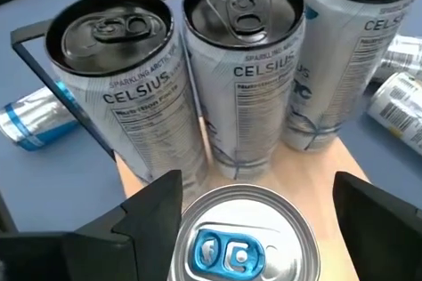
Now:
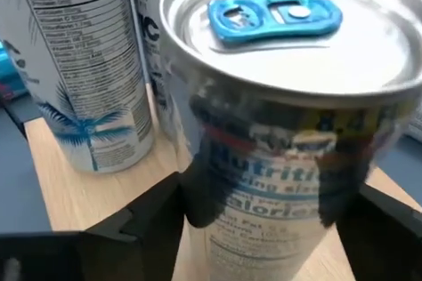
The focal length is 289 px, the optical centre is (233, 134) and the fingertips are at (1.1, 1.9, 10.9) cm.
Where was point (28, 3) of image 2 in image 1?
[118, 120]
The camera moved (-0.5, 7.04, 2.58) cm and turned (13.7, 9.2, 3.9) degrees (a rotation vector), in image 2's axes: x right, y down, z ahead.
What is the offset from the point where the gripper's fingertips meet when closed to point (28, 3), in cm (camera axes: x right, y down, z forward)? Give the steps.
Match in image 1: (118, 120)
Lens distortion: small
Without the rotation = (118, 120) rotated by (-13.7, -9.2, -3.9) degrees = (58, 202)
Disparity in y = 202 − 3 = 199 px
Pixels from centre = 202 − 134 = 68 px
Depth = (focal length × move down − pixels from centre × move ahead) / disparity = (289 × 7.04 − 68 × 2.58) / 199 = (2034.56 − 175.44) / 199 = 1859.12 / 199 = 9.3 cm
Right of the camera = (x − centre x) × depth / focal length = (28 − 233) × 9.3 / 289 = -6.6 cm
Down from the camera = (y − centre y) × depth / focal length = (3 − 134) × 9.3 / 289 = -4.2 cm
Offset = (right, down, depth) − fingertips = (-6.6, -4.2, 9.3) − (1.1, 1.9, 10.9) = (-7.7, -6.1, -1.6) cm
If I closed now, would that point be between the fingertips? no
